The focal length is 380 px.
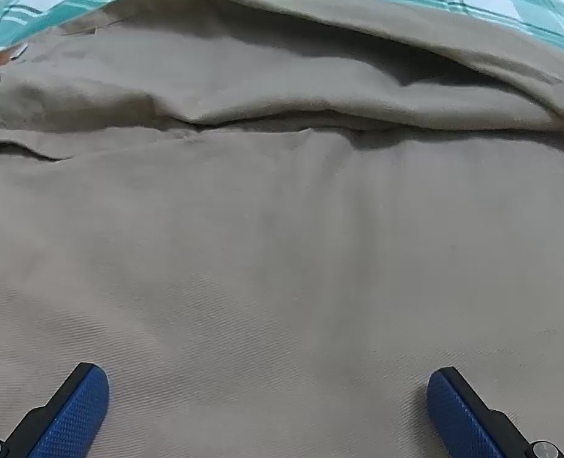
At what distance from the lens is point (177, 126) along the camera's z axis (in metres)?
0.181

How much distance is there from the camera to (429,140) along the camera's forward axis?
18.3 centimetres

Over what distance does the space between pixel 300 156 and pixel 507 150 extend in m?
0.116

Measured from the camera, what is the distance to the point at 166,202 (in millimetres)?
150

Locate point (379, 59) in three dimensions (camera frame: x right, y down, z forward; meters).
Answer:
(0.061, -0.106, 0.216)

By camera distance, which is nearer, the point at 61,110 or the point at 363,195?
the point at 363,195

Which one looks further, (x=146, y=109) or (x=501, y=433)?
(x=146, y=109)

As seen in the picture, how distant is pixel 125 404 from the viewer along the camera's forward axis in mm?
95

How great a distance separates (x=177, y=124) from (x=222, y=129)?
2.4cm

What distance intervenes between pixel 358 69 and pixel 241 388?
0.179 m

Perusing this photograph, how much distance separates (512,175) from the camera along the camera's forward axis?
0.169m

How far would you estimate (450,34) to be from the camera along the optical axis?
0.650ft

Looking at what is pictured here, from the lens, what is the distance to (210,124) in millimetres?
184

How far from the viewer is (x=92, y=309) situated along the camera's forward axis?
0.111m

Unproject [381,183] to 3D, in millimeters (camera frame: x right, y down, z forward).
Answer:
(44, -20, 164)

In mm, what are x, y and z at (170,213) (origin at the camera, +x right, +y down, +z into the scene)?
(-44, -6, 146)

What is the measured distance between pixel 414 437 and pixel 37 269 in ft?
0.444

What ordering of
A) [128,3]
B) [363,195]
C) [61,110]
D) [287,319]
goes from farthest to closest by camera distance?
[128,3], [61,110], [363,195], [287,319]

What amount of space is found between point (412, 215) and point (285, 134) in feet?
0.236

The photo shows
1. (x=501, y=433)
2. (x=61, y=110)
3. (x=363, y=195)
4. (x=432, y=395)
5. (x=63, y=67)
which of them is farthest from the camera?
(x=63, y=67)

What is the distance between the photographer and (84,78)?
18.7cm

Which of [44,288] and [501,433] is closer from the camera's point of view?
[501,433]

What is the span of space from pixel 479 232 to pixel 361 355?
79 mm
